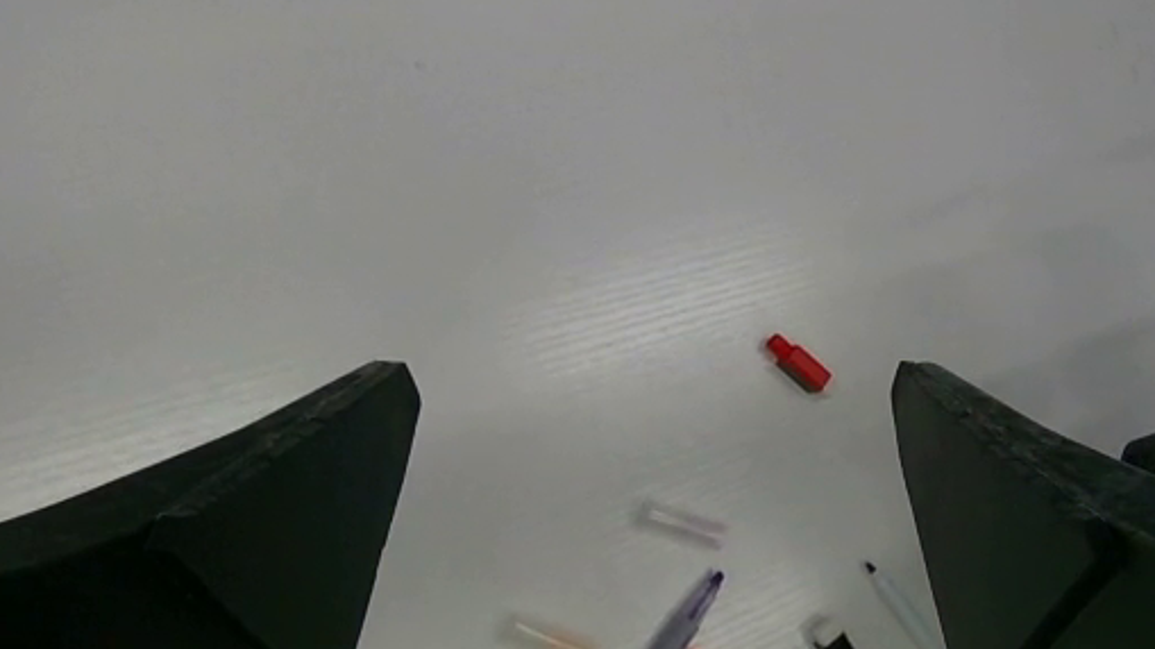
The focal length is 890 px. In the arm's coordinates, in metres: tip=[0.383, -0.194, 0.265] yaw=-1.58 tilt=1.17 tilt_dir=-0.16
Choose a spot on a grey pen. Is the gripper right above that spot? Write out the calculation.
Grey pen: at (670, 641)
Going straight down, the gripper lands at: (472, 455)
Offset right in the picture ~ 0.091 m
Offset up in the picture ~ -0.079 m
Picture right, in the arm's axes = (cos(yaw), sin(yaw)) = (cos(-1.58), sin(-1.58)) = (-0.009, -1.000)
Picture up, in the arm's axes = (-sin(yaw), cos(yaw)) = (1.000, -0.009)
Move = offset right * picture right + offset up * picture up = 0.091 * (-0.009, -1.000) + (-0.079) * (1.000, -0.009) = (-0.080, -0.090) m
Target = tip + move = (0.383, -0.194) + (-0.080, -0.090) = (0.303, -0.284) m
Length of the move = sqrt((-0.080)**2 + (-0.090)**2) = 0.120 m
Lined up (within 0.02 m)? 0.120 >= 0.02, so no
